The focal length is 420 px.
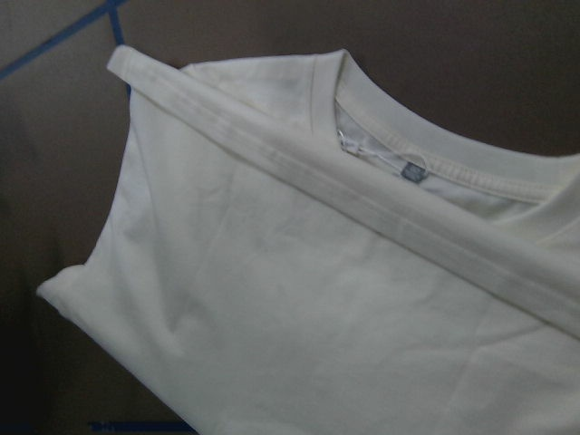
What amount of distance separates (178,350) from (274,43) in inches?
10.73

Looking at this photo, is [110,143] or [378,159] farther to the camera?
[110,143]

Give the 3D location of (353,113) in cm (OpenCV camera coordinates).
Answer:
(4.5, -7.4, 30.2)

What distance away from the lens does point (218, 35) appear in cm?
34.1

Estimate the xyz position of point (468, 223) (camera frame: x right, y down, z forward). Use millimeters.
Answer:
(117, 5, 277)

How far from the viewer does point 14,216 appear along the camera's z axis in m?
0.472

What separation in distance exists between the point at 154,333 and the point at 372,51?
11.91 inches

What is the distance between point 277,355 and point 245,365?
1.27 inches

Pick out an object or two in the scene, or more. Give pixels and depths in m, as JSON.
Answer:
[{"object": "small label", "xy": [412, 170], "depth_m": 0.289}]

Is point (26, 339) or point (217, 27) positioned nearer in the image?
point (217, 27)

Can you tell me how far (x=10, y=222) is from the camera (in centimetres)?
47.6

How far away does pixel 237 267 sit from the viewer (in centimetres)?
35.2

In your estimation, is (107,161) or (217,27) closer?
(217,27)

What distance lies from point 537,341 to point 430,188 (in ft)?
0.387

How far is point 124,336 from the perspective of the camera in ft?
1.309

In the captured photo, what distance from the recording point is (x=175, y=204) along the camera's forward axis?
1.220 ft

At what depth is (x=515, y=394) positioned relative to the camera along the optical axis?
26.9 centimetres

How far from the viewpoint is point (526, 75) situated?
0.257 meters
